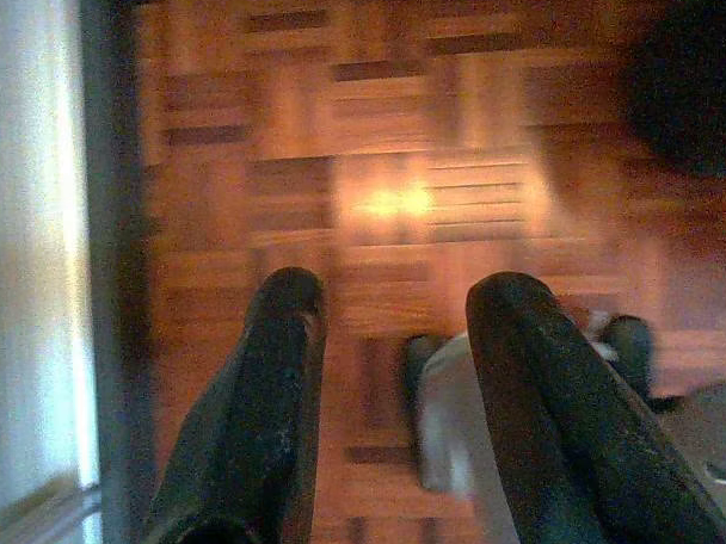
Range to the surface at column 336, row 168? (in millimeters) 647 mm
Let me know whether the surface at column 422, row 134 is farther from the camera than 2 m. nope
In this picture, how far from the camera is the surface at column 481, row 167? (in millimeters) 636 mm
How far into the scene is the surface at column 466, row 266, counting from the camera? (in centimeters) 64.0 cm
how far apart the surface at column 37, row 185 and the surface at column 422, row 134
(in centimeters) 46.4 cm
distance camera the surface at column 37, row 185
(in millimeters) 548 mm
